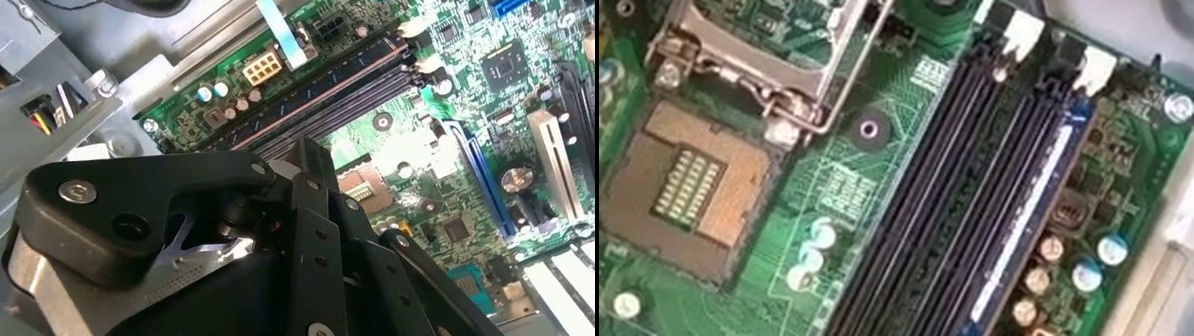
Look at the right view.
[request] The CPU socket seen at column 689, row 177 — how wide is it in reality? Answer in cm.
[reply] about 4.0 cm
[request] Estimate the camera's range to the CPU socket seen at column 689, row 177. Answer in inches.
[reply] about 8.9 in
